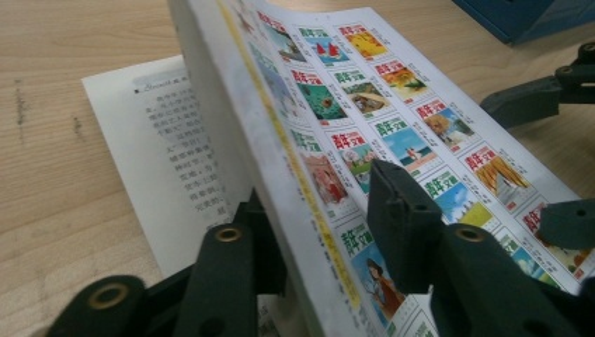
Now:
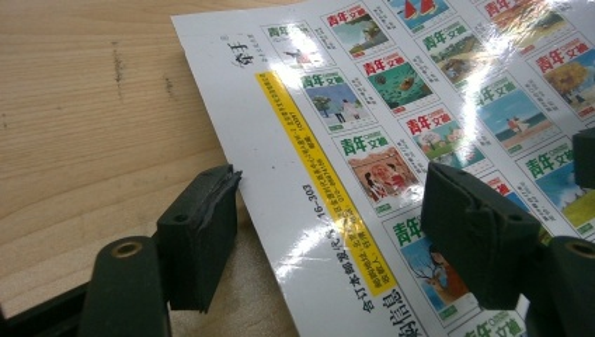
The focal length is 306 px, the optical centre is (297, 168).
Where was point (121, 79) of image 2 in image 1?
[24, 121]
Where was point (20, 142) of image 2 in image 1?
out of view
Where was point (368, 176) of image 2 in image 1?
moved
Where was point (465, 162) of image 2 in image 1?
hidden
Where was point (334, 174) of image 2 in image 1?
moved
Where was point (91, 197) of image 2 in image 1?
out of view
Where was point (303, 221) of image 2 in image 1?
hidden
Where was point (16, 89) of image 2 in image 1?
out of view
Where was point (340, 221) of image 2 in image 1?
moved
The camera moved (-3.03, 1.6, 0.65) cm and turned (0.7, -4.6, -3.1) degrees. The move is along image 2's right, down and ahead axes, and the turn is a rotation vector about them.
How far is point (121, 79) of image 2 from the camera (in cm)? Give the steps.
In image 1: (24, 121)
Lens distortion: small
Corrected for the turn = (24, 121) rotated by (-0.7, 4.6, 3.1) degrees = (68, 115)
Disparity in x = 68 − 121 = -53 px
Pixels from centre = 68 − 297 = -229 px
Depth = (focal length × move right − pixels from centre × move ahead) / disparity = (306 × (-3.03) − (-229) × 0.65) / (-53) = (-927.18 − (-148.85)) / (-53) = -778.33 / (-53) = 14.7 cm
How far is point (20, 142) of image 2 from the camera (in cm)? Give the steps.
In image 1: out of view, so can't triangulate
Estimated depth ≈ 12.0 cm
